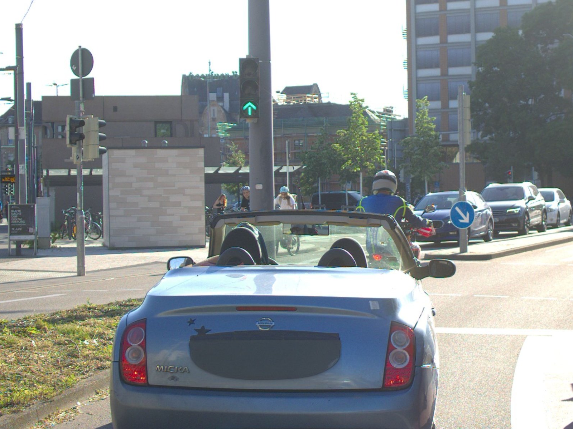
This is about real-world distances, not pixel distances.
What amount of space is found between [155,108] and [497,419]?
65099 millimetres

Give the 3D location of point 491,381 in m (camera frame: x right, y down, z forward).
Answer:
(1.69, 1.37, 10.09)

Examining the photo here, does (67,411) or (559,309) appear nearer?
(67,411)

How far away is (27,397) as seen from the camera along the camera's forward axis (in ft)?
27.8

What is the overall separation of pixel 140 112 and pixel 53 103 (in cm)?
502

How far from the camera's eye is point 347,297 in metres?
5.98

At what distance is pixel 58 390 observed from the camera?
28.9ft

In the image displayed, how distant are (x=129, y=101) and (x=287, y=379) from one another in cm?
6723

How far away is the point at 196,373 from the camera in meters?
5.81

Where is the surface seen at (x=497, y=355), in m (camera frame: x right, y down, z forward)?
(1.98, 1.32, 11.52)

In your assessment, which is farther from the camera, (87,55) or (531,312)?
(87,55)

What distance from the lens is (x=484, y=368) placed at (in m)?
10.8

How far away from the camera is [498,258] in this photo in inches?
1016

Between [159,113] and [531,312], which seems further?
[159,113]

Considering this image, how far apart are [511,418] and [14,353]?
435 cm

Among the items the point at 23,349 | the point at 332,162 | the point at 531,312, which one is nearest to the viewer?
the point at 23,349

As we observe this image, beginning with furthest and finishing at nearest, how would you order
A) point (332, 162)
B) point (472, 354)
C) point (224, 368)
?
point (332, 162)
point (472, 354)
point (224, 368)

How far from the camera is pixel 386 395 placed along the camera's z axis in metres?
5.74

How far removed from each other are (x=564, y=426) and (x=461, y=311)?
293 inches

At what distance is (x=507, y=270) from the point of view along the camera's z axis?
2292 centimetres

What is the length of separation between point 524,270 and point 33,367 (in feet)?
47.9

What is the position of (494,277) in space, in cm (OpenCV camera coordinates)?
(362, 109, 2129)

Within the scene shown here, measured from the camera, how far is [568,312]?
15430 mm
